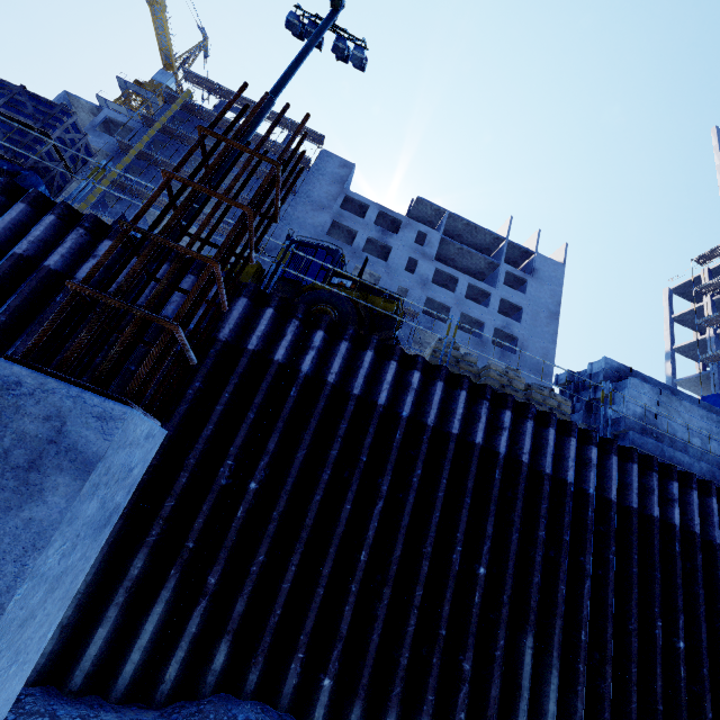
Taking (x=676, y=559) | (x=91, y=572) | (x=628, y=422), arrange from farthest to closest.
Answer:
1. (x=628, y=422)
2. (x=676, y=559)
3. (x=91, y=572)

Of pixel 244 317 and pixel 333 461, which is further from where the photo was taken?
pixel 244 317

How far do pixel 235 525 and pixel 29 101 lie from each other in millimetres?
10017

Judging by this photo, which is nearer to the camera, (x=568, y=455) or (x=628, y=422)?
(x=568, y=455)

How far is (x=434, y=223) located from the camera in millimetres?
44562

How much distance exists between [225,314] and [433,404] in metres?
4.17

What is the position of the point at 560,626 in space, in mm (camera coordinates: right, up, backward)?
(3323, -4403, -5957)

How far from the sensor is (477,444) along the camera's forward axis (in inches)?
264

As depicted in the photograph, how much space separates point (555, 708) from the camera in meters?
5.53

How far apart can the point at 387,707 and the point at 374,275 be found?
3564cm

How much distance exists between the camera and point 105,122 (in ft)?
121

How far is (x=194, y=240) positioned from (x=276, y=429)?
4.41 meters

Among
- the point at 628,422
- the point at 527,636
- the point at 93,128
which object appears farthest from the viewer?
the point at 93,128

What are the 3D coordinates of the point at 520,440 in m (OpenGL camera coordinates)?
(3.13, -1.57, -7.04)

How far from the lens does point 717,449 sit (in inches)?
357

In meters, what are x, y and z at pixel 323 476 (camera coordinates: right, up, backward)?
(-0.59, -1.89, -5.84)

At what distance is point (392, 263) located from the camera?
3762cm

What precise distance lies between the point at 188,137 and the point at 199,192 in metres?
41.9

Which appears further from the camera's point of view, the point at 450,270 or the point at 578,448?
the point at 450,270

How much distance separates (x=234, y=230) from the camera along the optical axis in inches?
78.0

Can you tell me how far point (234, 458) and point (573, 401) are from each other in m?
9.82

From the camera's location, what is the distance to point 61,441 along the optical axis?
139 centimetres

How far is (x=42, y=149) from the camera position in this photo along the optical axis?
7645 millimetres
